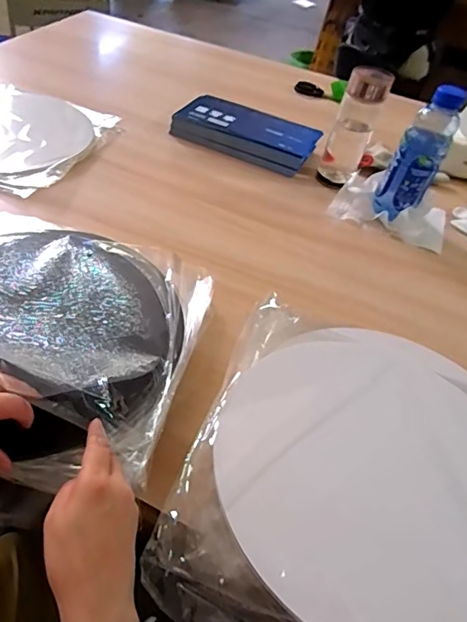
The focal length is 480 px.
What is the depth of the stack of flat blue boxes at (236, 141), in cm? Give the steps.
Edges: (174, 112), (309, 157)
True size ≈ 27.7 cm
Size in pixels = √((309 - 174)² + (157 - 112)²) = 142 px
Distance from the camera = focal length · true size / size in pixels = 480 · 27.7 / 142 = 93.6 cm
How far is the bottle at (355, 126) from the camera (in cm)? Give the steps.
Edges: (376, 68), (330, 186)
True size ≈ 22.0 cm
Size in pixels = √((376 - 330)² + (186 - 68)²) = 127 px
Distance from the camera = focal length · true size / size in pixels = 480 · 22.0 / 127 = 83.1 cm
